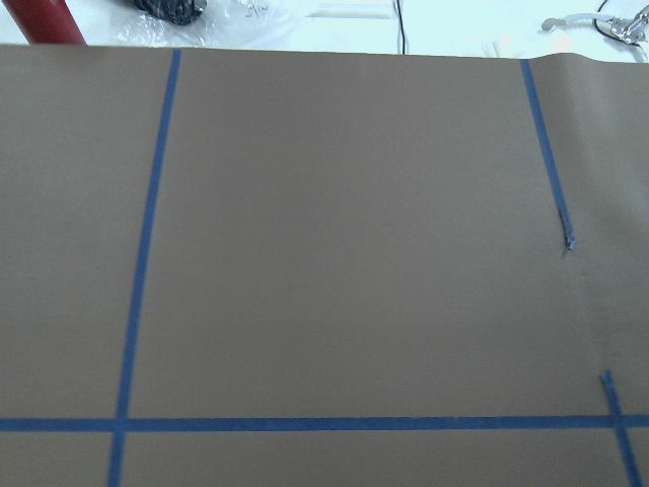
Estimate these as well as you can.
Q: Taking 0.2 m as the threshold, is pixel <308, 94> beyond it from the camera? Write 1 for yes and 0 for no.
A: 1
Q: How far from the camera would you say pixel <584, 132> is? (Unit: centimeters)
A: ~50.7 cm
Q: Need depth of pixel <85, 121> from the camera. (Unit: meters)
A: ~0.495 m
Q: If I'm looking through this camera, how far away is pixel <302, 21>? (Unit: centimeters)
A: ~70.3 cm
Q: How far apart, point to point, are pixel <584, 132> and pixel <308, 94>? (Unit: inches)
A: ~11.8 in
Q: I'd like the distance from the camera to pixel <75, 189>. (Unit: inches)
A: ~18.2 in
